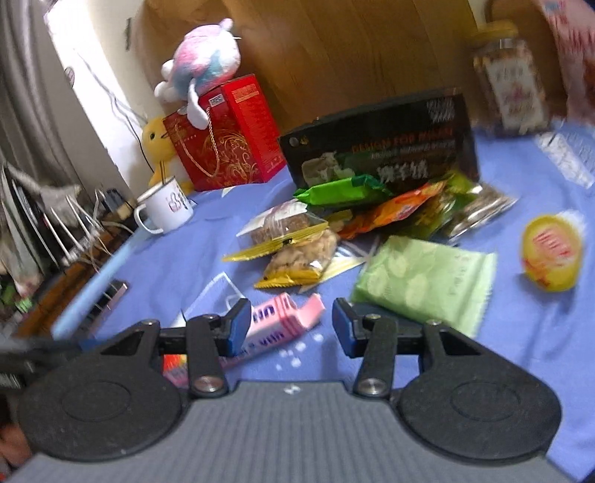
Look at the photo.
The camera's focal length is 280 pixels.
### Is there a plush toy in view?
yep

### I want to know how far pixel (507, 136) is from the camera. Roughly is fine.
Close to 10 inches.

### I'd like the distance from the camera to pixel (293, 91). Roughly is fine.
Close to 17 inches.

